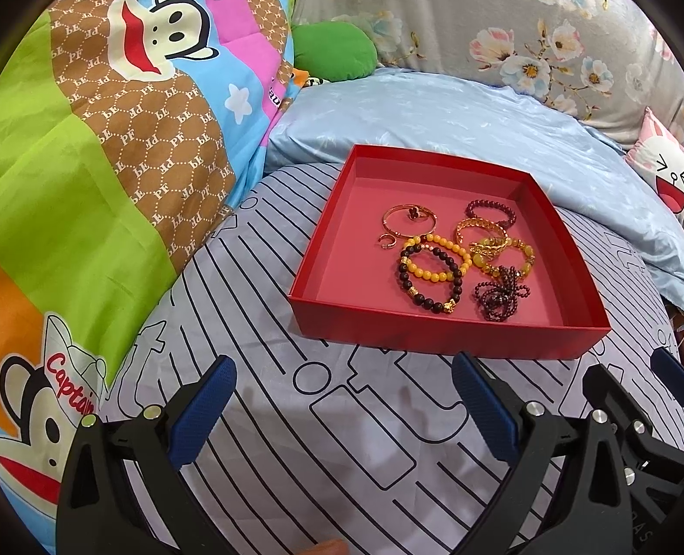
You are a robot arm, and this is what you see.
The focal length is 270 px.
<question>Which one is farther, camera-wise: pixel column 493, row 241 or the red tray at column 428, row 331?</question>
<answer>Pixel column 493, row 241, it's more distant.</answer>
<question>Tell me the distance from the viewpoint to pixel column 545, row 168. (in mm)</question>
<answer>Depth: 322 millimeters.</answer>
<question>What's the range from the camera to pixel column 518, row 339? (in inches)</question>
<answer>Estimated at 5.8 inches.</answer>
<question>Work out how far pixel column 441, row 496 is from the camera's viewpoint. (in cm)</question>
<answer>Roughly 11.6 centimeters.</answer>
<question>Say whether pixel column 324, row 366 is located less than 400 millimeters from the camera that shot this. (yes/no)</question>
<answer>Yes</answer>
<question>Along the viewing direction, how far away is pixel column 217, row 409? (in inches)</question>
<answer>Approximately 3.2 inches.</answer>
